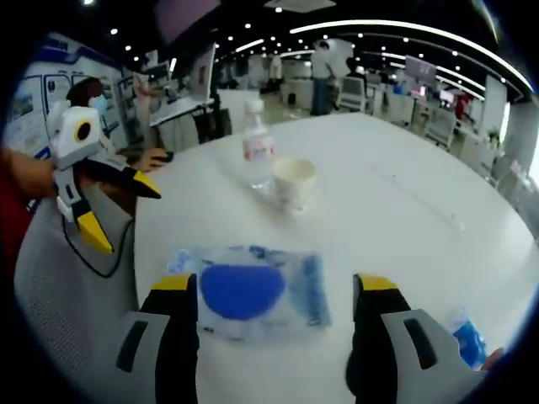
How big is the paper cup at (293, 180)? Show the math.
Actual size ≈ 9.1 cm
Opposite edges: (293, 158), (293, 212)
Size in pixels = 212 - 158 = 54 px
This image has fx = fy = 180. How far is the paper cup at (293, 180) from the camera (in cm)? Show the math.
Depth = focal length · actual size / size in pixels = 180 · 9.1 / 54 = 30.3 cm
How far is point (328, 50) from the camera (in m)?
2.454
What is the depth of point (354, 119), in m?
0.799
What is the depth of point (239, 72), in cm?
410.8
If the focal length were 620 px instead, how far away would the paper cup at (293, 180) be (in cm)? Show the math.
Depth = focal length · actual size / size in pixels = 620 · 9.1 / 54 = 104.5 cm
